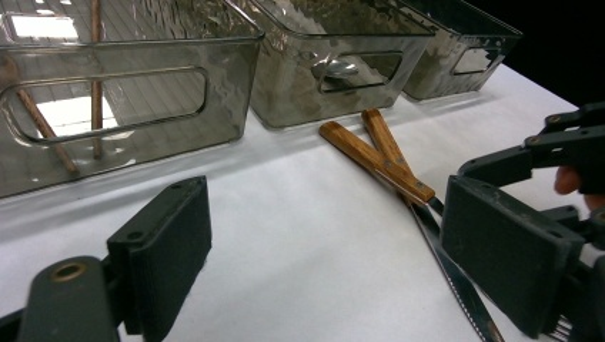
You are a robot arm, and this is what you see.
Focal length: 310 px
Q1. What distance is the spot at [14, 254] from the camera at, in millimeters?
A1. Maybe 133 millimeters.

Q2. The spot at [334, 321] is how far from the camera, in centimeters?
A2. Its depth is about 14.9 centimeters.

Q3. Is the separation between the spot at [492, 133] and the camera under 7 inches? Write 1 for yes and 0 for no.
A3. 0

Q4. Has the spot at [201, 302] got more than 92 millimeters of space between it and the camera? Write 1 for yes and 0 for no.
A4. 1

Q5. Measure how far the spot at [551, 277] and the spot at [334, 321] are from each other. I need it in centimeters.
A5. Looks like 10.6 centimeters.

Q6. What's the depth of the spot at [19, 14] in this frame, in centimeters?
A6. That's 26.1 centimeters.

